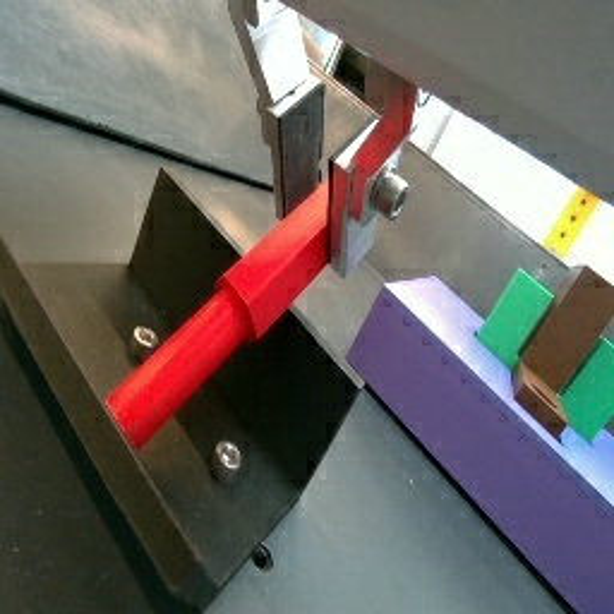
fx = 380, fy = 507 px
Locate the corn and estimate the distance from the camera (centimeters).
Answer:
No corn in view, so I can't say.
Compare the dark fixture at <241, 444> with the surface at <425, 363>: which one is closer to the camera?
Answer:
The dark fixture at <241, 444>
